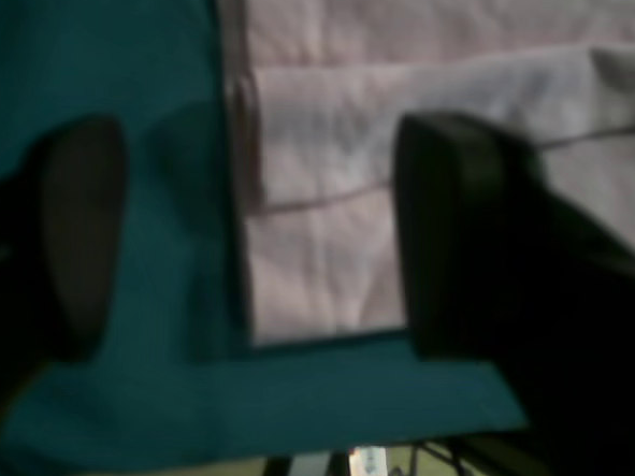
Of point [629, 239] and point [115, 88], is the latter farther from the camera? Yes or no?
No
How far into the scene is point [216, 181], counting from the camera? (in millimeters) No need to be exact. Just the number.
197
Please tell me the depth of point [298, 379] as seen from the camera. (in millimeters) No need to be exact. Just the number.
204
Camera distance of point [428, 390]? (in millimeters) No need to be exact. Just the number.
216
Camera-to-point [253, 230] range? (in millimeters) No need to be exact. Just the number.
193
